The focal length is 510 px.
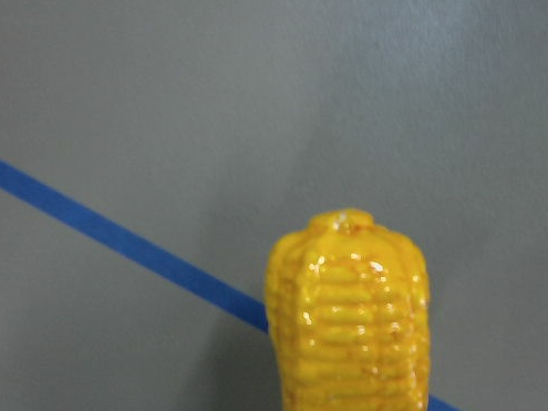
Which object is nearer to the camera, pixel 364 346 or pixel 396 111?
pixel 364 346

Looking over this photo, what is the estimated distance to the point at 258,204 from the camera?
20.6 centimetres

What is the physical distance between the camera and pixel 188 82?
207 mm

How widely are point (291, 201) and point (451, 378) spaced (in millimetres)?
97

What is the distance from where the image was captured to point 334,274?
0.124 metres

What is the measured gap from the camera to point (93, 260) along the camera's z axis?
209 millimetres

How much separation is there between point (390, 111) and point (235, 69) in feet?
0.213

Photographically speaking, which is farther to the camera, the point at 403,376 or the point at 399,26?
the point at 399,26

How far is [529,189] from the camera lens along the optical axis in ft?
0.666

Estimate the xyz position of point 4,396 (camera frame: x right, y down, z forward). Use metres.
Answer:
(-0.107, 0.076, 0.211)

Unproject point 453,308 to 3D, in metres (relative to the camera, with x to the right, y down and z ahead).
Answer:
(0.073, 0.042, 0.204)

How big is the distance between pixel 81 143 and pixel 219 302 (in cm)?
8.4

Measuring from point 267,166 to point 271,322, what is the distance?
0.280 ft

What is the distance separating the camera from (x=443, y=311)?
0.671ft

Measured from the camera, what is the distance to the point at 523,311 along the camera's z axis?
0.203 meters

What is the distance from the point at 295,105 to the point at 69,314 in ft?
0.403

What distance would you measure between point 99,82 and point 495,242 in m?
0.172

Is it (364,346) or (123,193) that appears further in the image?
(123,193)

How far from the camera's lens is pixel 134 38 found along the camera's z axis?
0.679ft

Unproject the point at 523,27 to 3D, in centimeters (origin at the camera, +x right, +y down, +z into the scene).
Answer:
(10.2, -7.3, 20.2)

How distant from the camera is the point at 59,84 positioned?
20.8 centimetres
